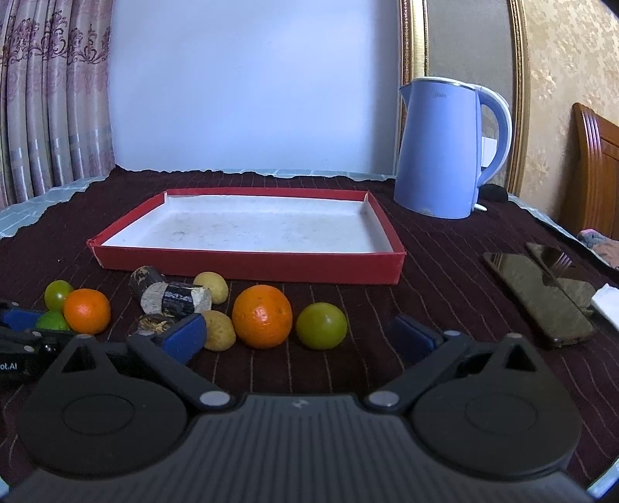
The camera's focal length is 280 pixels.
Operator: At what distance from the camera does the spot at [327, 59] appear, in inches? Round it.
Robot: about 31 inches
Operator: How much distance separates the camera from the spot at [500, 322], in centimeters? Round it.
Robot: about 20 centimeters
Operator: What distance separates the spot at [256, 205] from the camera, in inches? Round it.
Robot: about 17 inches
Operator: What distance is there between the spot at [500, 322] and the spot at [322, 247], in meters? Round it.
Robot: about 0.20 meters
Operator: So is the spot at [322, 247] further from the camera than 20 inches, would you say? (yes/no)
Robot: no
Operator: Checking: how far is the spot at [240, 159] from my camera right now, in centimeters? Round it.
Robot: about 101 centimeters
